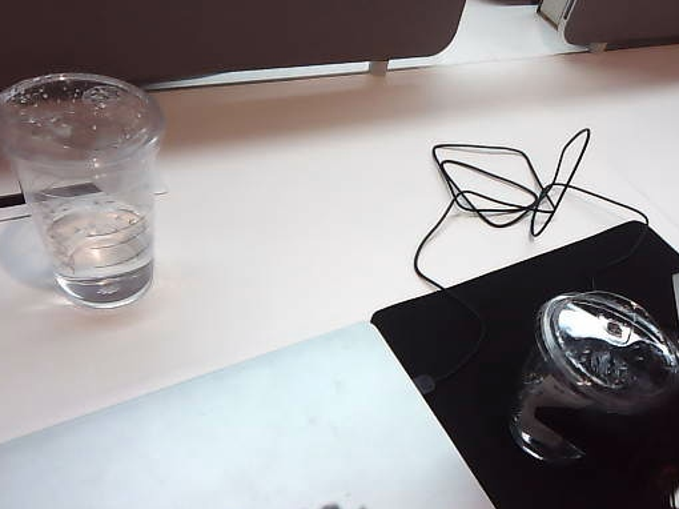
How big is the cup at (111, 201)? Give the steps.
Physical span ≈ 15.7 cm
Opposite edges: (53, 75), (150, 286)
Span in pixels = √((150 - 53)² + (286 - 75)²) = 232 px
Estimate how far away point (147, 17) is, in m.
0.563
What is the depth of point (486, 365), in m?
0.488
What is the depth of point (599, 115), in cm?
82.7
